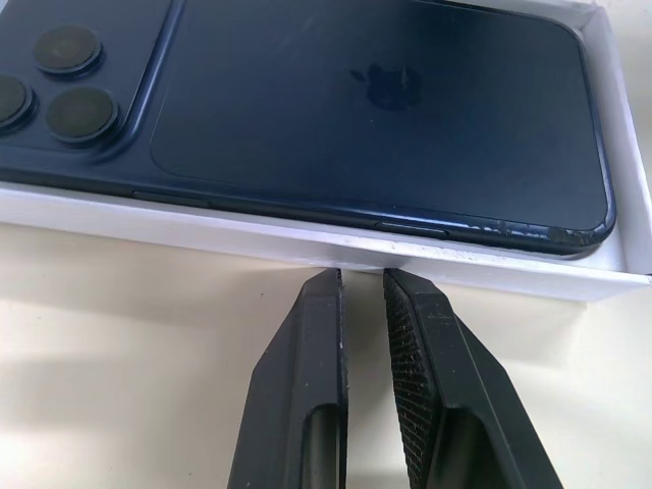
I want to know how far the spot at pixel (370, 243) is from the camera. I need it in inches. approx. 3.5 in
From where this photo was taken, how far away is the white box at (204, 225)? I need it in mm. approx. 86 mm
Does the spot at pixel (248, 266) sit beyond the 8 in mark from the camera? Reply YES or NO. NO
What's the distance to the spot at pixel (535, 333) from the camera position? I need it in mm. approx. 105 mm
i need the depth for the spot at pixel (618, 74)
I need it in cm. approx. 11.5 cm
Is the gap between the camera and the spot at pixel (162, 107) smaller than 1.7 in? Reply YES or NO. NO
